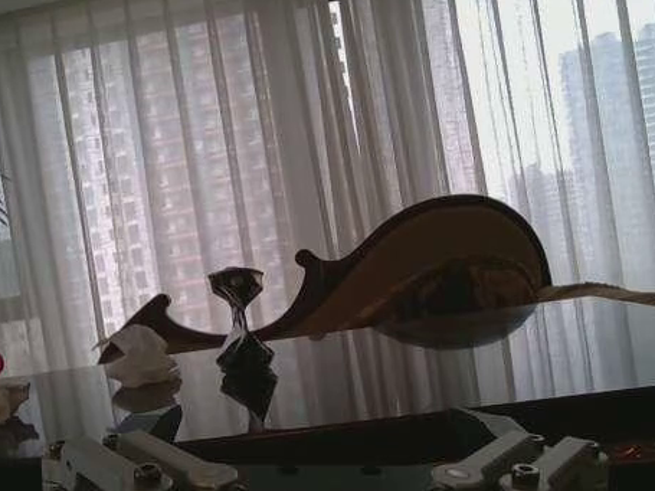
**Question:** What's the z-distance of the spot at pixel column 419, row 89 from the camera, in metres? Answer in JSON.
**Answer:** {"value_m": 2.639}

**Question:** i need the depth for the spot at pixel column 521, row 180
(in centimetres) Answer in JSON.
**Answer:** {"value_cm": 259.1}

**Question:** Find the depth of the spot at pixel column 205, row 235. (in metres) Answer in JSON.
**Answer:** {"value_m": 2.629}

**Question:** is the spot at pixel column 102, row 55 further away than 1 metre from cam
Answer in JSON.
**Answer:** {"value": true}

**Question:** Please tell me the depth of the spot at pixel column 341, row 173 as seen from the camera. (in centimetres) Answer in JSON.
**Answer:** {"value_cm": 262.2}

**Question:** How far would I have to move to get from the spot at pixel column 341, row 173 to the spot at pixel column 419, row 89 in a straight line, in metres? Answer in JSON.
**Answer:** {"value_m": 0.514}

